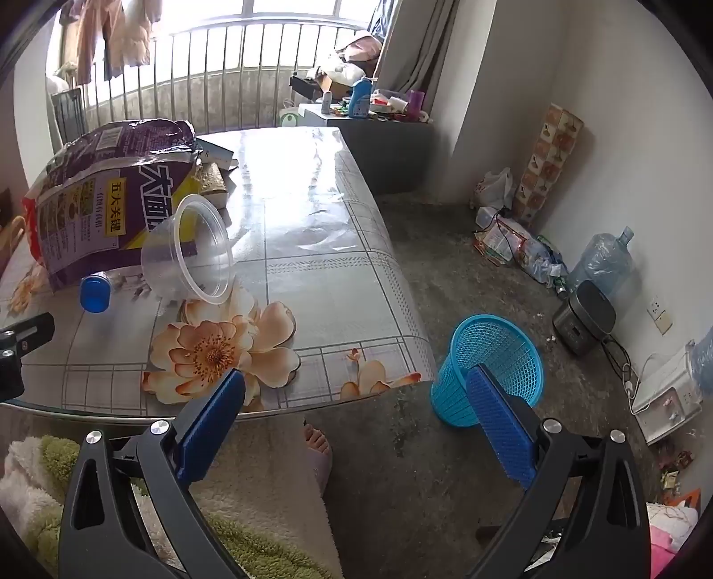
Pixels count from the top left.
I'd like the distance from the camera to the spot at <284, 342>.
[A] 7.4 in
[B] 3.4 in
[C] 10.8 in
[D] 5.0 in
[A]

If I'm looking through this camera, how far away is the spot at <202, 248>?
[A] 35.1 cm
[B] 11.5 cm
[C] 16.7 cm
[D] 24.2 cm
[D]

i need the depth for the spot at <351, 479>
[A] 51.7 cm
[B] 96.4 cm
[A]

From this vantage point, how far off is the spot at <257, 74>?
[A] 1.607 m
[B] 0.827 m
[A]

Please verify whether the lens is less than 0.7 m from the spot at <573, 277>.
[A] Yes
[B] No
[B]

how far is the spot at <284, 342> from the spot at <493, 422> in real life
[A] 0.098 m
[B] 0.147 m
[B]

